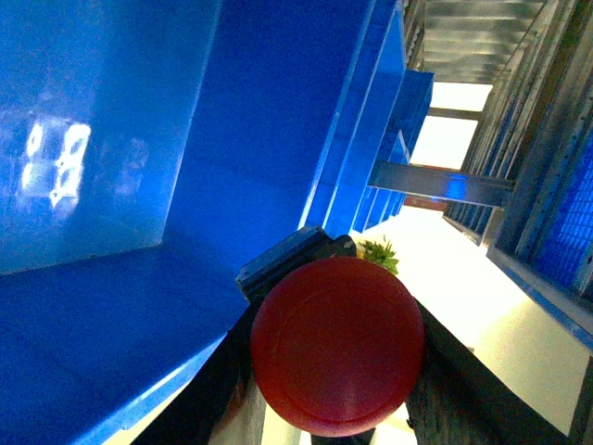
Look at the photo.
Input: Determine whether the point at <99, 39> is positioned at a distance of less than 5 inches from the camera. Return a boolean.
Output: false
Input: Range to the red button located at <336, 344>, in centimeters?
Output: 7
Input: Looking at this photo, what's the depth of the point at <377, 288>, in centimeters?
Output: 8
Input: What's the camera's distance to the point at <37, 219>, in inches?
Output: 11
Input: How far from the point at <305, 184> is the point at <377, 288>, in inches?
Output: 12
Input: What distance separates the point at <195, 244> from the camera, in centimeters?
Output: 41
